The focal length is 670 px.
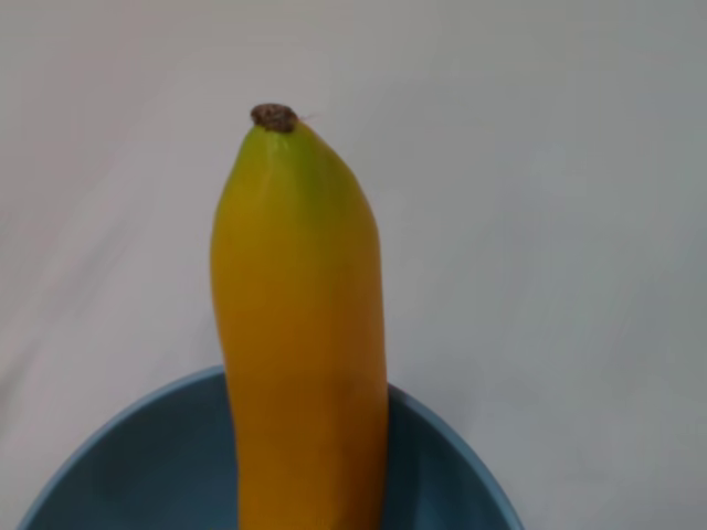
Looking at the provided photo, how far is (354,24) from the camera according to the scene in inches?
15.64

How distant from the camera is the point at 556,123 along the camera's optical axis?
0.325 meters

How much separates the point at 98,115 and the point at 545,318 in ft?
0.958

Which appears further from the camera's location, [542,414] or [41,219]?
[41,219]

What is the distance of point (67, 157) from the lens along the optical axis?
1.295 feet

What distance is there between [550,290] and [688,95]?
122 mm

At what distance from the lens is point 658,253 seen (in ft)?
0.909

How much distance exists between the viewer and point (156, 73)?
16.41 inches

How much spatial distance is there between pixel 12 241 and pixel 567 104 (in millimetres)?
301

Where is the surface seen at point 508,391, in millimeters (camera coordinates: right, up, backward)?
(57, -49, -261)

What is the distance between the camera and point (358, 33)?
0.393 m

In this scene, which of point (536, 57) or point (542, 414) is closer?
point (542, 414)

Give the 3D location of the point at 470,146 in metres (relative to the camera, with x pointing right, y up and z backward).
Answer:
(0.054, 0.059, -0.329)

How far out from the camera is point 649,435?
24.1cm

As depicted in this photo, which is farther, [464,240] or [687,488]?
[464,240]

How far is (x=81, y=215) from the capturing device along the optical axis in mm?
367

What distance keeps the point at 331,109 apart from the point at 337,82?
0.068 ft
